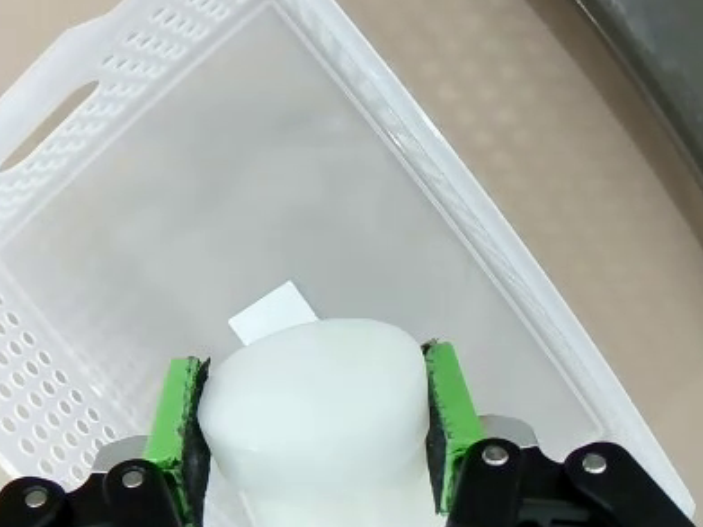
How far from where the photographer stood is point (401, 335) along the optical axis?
0.147 m

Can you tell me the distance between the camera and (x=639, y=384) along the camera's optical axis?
0.976 feet

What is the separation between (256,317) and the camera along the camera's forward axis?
29.0 centimetres

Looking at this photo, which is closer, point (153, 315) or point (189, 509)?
point (189, 509)

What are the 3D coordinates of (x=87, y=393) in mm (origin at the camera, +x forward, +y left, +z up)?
(294, 126, -65)

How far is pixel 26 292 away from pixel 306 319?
13.7 cm

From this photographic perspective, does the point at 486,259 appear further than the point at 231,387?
Yes

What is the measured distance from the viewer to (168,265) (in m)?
0.284

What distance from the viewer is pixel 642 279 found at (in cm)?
28.4

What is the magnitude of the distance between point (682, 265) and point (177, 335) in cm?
23.8

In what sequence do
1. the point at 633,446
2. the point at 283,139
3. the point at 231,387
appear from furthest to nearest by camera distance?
the point at 283,139
the point at 633,446
the point at 231,387

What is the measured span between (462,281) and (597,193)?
7.2 cm

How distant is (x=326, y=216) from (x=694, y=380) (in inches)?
7.99

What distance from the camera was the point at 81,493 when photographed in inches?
4.12

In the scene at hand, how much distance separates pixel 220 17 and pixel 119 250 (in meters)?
0.114

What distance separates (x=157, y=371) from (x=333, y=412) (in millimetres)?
192

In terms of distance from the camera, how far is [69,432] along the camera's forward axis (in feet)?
0.877

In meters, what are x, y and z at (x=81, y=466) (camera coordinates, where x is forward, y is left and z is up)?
(0.260, 0.116, -0.091)

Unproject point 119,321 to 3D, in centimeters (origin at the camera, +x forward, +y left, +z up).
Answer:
(29.2, 10.8, -2.8)

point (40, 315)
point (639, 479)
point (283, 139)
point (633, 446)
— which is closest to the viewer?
point (639, 479)

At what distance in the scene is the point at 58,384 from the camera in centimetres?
27.9

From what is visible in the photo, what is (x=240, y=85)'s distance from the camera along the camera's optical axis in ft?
0.860

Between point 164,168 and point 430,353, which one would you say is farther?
point 164,168
